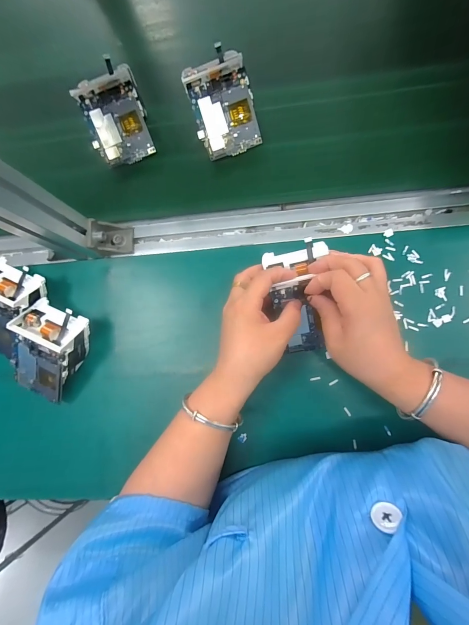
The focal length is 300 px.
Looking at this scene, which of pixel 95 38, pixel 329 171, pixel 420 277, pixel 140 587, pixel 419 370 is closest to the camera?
pixel 140 587

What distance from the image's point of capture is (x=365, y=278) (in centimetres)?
27.2

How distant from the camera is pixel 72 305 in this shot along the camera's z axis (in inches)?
15.28

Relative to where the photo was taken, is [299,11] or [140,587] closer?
[140,587]

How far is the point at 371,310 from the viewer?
25.9cm

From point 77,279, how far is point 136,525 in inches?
11.42

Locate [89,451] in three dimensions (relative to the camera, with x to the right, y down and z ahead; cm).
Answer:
(-18.3, 17.6, 38.2)

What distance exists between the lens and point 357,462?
0.26 meters

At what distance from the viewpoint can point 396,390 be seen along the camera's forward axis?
264 mm

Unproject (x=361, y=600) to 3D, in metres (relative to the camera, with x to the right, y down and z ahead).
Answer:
(0.069, 0.157, 0.165)

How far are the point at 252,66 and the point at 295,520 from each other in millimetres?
660

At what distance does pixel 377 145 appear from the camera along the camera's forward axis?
1.179 feet

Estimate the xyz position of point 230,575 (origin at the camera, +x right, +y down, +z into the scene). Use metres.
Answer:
(-0.002, 0.152, 0.174)

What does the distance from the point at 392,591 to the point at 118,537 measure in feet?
0.69

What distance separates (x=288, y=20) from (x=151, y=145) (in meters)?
0.32

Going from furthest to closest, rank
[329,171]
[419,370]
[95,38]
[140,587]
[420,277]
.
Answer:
[95,38], [329,171], [420,277], [419,370], [140,587]

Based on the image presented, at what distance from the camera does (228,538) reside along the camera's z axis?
0.635 feet

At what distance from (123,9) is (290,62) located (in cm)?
27.8

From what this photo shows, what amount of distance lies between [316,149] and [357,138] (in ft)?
0.16

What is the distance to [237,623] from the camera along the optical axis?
0.535 ft

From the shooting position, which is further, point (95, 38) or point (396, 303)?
point (95, 38)

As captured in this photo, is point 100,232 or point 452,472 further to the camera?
point 100,232

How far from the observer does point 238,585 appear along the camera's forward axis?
0.17 m
